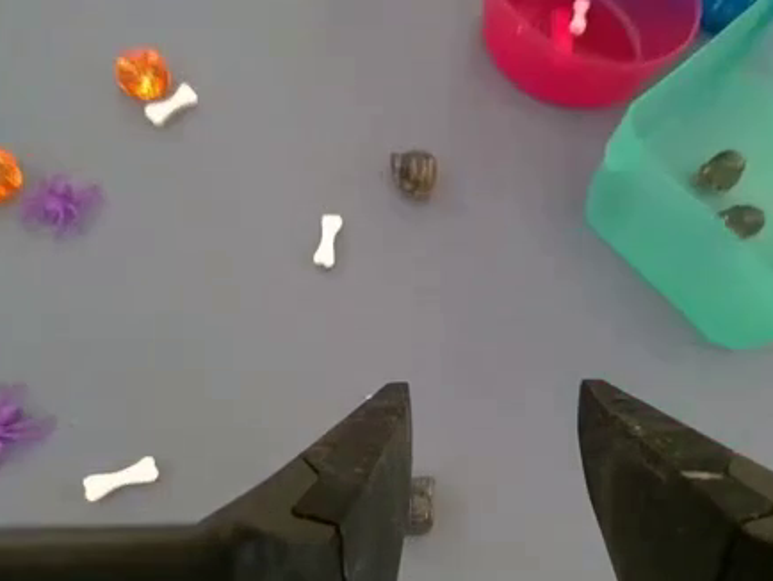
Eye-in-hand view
Is the right half of the image free of the part of the pink bowl at pixel (588, 70)? no
If you ran np.fliplr on the photo, which side would the white bone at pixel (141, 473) appear on, left or right? right
Which way should the camera pan to push the pink bowl at pixel (588, 70) further from the centre of the view, right or left? left
Would someone who claims the white bone lies right of the image centre be mistaken? yes
